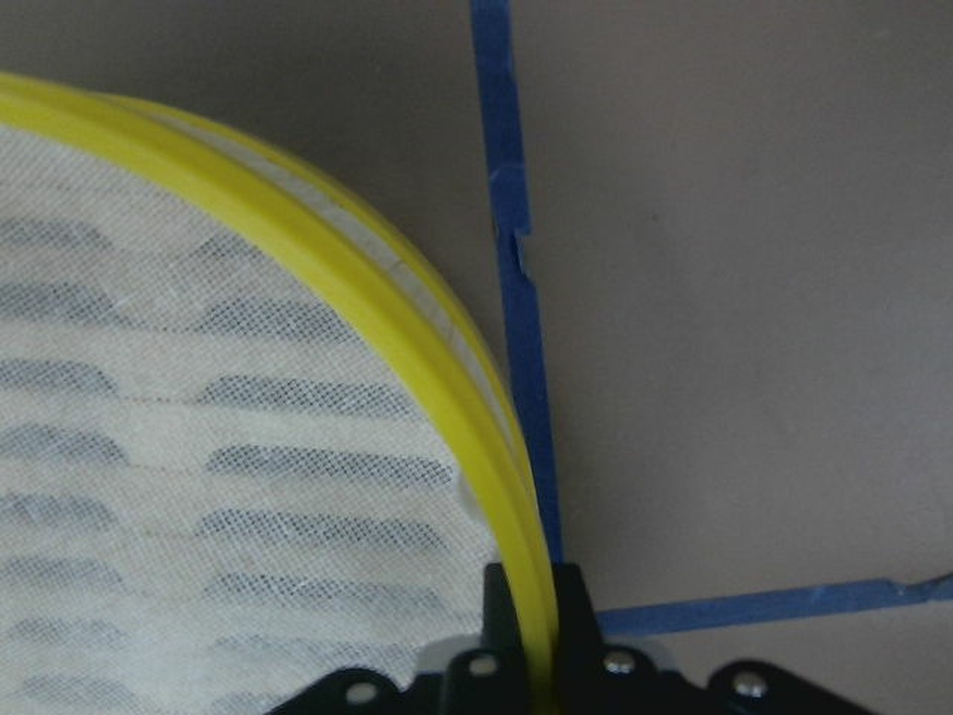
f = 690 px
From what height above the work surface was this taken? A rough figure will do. 0.19 meters
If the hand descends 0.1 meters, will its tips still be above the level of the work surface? No
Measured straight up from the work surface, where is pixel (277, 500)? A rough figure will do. 0.04 meters
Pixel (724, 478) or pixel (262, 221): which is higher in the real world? Pixel (262, 221)
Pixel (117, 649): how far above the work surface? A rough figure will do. 0.03 meters
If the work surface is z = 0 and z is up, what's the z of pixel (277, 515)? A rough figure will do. 0.04 meters
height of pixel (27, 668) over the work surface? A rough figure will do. 0.03 meters
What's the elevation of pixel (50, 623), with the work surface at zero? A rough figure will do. 0.03 meters
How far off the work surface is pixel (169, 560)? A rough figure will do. 0.03 meters
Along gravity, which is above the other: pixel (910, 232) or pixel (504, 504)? Pixel (504, 504)
